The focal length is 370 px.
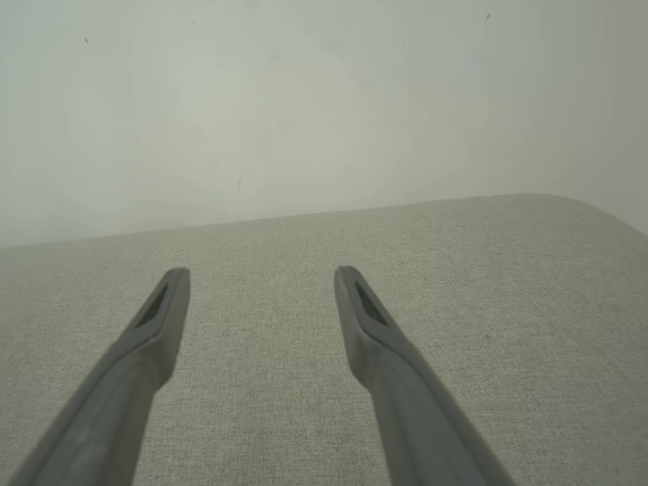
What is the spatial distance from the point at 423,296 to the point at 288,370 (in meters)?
0.12

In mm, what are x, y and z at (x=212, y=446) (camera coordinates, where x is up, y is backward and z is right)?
(-116, -199, -63)

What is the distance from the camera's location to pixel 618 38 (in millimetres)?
519

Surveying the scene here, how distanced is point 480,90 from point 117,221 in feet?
2.01

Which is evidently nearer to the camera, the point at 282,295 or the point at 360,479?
the point at 360,479

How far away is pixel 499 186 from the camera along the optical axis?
2.014 ft

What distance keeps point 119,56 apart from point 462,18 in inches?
18.68

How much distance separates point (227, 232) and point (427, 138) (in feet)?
1.11

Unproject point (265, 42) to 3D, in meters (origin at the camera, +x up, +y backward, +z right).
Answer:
(0.276, -0.493, -0.080)

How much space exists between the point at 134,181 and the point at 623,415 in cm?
62.8

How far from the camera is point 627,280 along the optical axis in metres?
0.31

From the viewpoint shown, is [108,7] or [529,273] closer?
[529,273]

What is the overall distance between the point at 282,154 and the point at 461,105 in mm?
269

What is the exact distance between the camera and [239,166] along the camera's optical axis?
574mm

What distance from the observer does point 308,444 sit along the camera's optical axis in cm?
20.1

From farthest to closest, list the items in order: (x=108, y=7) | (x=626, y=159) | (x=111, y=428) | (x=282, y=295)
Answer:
(x=626, y=159) > (x=108, y=7) > (x=282, y=295) > (x=111, y=428)

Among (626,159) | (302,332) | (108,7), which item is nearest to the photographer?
(302,332)

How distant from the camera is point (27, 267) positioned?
0.37 meters

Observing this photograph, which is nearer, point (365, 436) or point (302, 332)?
point (365, 436)

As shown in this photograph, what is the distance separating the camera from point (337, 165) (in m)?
0.58

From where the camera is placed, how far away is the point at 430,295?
0.30 metres

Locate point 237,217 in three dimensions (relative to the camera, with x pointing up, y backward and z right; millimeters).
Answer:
(43, -614, -148)

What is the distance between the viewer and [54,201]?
577mm
